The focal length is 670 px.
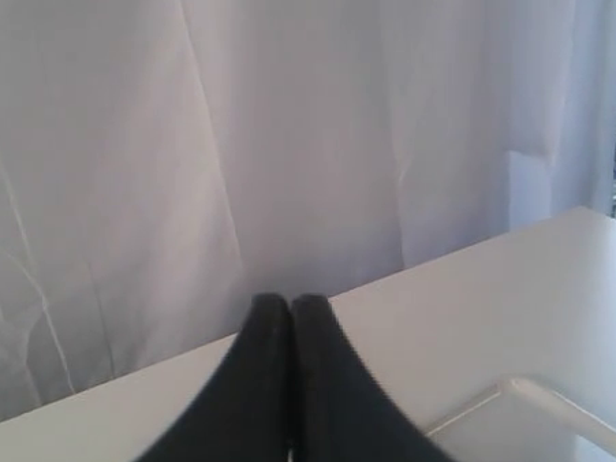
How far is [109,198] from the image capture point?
2.018ft

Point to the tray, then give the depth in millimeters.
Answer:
[585, 454], 566 millimeters

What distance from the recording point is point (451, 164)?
2.681 feet

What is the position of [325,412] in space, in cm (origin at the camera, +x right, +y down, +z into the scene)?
(0.2, 2.1, 8.3)

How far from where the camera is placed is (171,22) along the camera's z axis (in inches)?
22.63

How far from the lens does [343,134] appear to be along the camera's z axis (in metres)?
0.717

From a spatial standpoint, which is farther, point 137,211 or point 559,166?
point 559,166

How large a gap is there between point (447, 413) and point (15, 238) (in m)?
0.407

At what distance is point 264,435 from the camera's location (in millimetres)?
77

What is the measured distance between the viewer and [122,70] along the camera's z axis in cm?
57.1

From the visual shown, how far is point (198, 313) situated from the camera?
720mm

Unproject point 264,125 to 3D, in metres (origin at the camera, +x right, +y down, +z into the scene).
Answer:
(-0.043, -0.105, 0.661)

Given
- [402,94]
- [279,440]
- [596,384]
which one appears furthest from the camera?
[402,94]

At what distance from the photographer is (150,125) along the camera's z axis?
0.604 m

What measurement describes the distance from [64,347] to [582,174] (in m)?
0.670

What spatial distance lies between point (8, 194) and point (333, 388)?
1.804ft

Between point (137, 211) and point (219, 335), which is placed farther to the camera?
point (219, 335)

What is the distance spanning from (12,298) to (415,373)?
1.244ft
